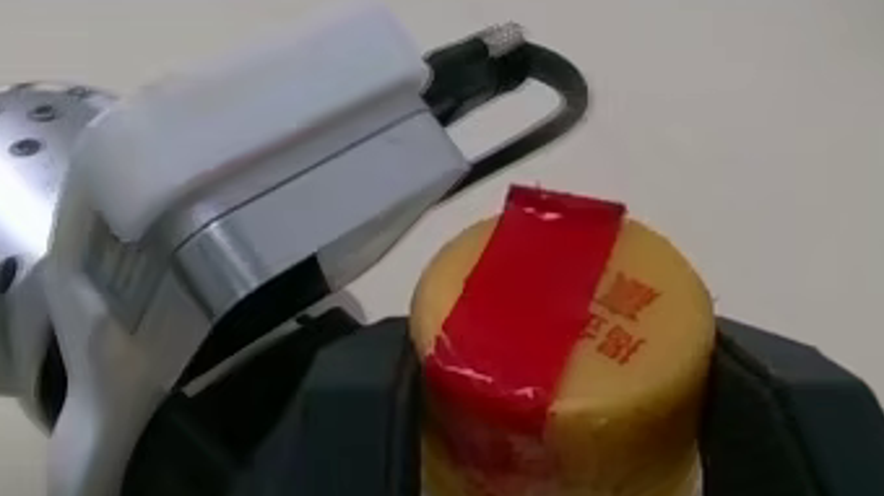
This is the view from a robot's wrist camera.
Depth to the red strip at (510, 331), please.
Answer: ~9.0 cm
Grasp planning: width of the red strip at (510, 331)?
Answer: ~1.2 cm
